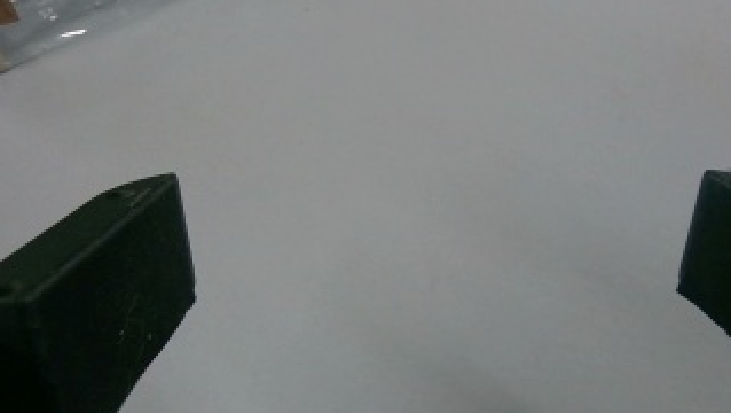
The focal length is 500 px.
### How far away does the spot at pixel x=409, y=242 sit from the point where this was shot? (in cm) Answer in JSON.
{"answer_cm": 19.0}

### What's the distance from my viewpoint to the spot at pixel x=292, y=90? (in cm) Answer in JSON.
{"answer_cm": 27.7}

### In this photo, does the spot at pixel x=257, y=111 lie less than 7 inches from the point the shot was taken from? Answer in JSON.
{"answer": false}

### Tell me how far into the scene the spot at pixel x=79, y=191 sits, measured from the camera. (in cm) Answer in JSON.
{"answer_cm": 24.5}

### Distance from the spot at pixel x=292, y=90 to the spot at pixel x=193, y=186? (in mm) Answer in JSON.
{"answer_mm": 80}

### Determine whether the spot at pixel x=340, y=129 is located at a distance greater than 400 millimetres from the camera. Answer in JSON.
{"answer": false}

